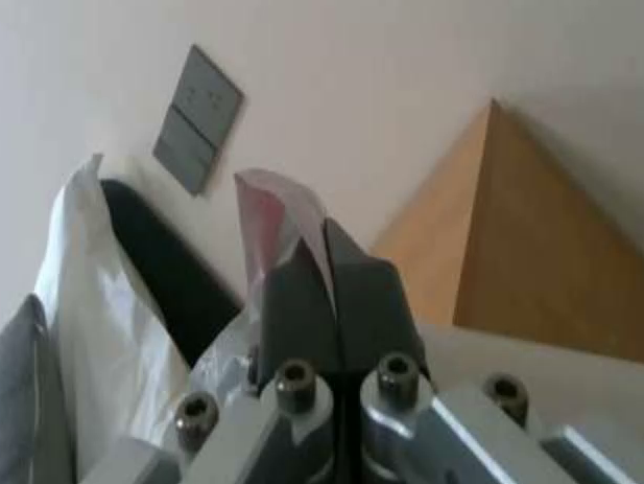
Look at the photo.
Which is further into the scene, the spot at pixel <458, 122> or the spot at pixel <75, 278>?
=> The spot at pixel <75, 278> is further.
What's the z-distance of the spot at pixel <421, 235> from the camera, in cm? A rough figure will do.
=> It's 52 cm away.
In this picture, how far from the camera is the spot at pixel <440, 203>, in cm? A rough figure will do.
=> That's 52 cm.
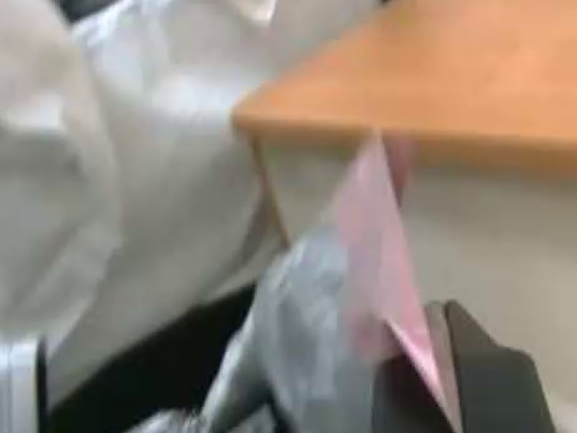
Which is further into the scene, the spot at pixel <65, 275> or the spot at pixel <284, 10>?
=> The spot at pixel <284, 10> is further.
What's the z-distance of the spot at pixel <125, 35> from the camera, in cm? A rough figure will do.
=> It's 59 cm away.
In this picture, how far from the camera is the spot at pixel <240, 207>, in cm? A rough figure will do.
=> That's 63 cm.
